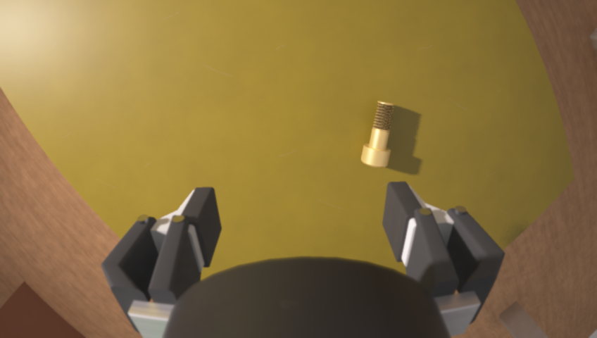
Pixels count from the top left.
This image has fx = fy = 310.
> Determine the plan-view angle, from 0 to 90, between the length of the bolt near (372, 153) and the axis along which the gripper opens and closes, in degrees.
Approx. 80°
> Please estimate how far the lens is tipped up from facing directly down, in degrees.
Approx. 19°
